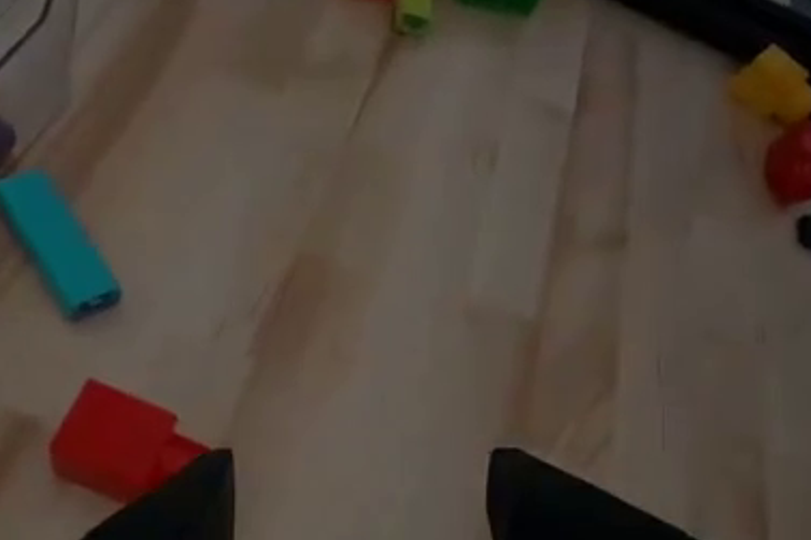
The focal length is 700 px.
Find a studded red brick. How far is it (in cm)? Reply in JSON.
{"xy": [112, 437], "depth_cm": 26.0}
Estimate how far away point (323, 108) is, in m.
0.420
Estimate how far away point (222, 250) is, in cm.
35.2
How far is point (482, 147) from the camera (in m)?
0.440
